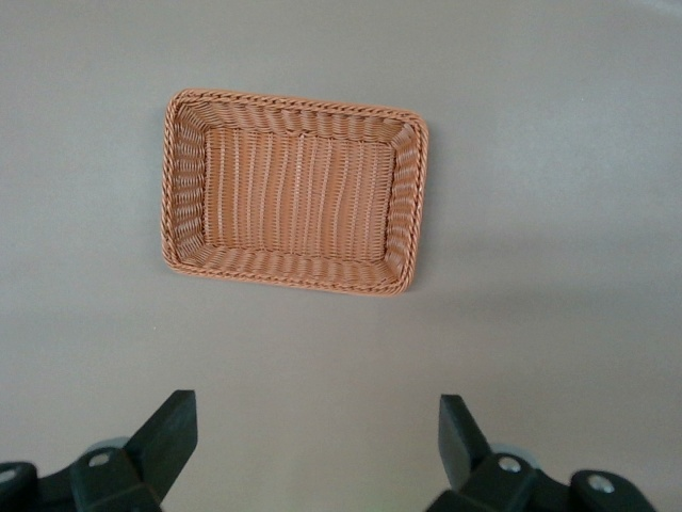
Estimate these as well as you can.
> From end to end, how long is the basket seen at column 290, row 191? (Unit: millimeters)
I'd put the basket seen at column 290, row 191 at 344 millimeters.
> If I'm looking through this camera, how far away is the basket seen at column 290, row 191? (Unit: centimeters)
Approximately 60.2 centimeters.
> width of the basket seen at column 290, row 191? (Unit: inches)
About 9.6 inches.
